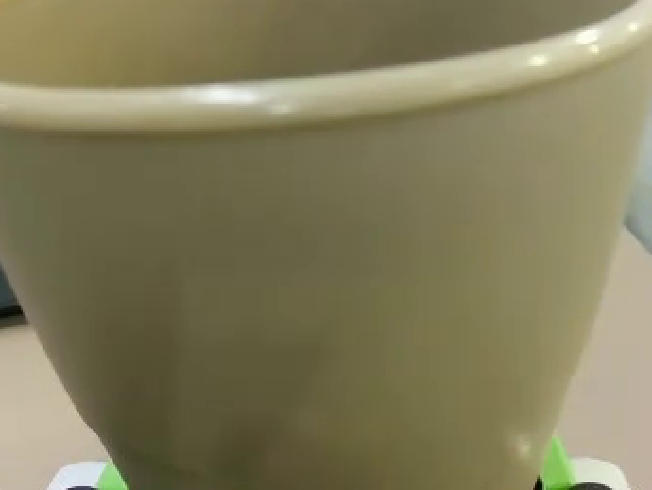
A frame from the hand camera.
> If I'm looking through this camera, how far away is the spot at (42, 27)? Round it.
~9 cm
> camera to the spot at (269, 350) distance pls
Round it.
~6 cm
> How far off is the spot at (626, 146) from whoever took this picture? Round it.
~6 cm
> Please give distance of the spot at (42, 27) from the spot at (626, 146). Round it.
~8 cm
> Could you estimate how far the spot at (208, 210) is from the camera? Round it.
~5 cm
